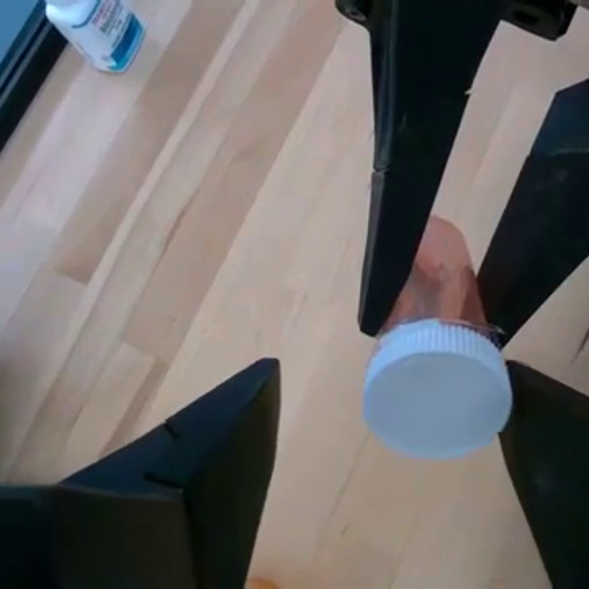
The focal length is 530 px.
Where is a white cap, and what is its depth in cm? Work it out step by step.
Position in the image: (437, 398)
Edges: (365, 388), (509, 388)
Size in pixels = 509 - 365 = 144 px
Actual size ≈ 2.5 cm
Distance from the camera = focal length · actual size / size in pixels = 530 · 2.5 / 144 = 9.2 cm
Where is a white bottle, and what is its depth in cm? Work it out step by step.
Position in the image: (98, 25)
Edges: (66, 35), (143, 35)
Size in pixels = 143 - 66 = 77 px
Actual size ≈ 6.2 cm
Distance from the camera = focal length · actual size / size in pixels = 530 · 6.2 / 77 = 42.7 cm
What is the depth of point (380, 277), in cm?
11.2
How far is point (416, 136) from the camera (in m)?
0.102
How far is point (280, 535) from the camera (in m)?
0.318
